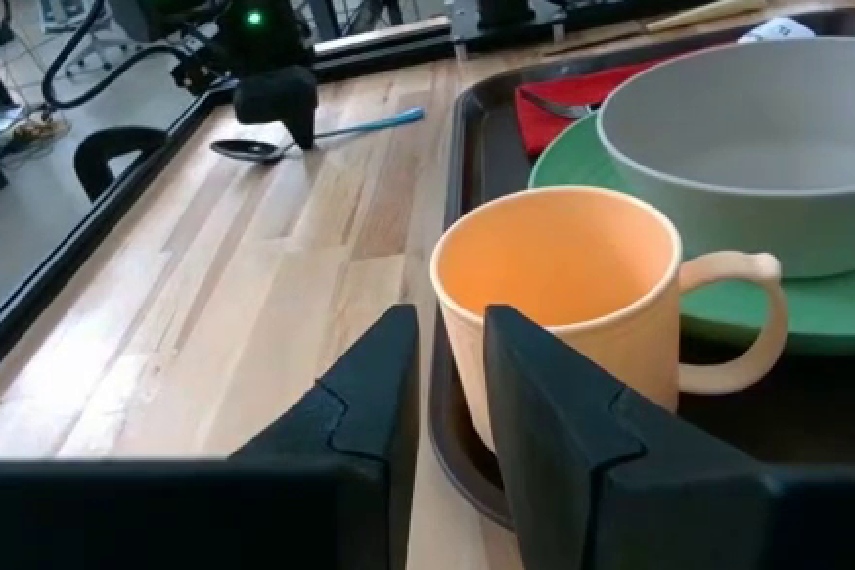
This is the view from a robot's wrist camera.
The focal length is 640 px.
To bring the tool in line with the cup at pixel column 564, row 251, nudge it right.
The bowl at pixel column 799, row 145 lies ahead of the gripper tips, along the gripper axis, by 26 cm.
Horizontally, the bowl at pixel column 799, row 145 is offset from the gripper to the right.
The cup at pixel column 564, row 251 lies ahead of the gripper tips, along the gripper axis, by 14 cm.
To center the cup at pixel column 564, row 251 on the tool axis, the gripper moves 5 cm to the right and 4 cm down.
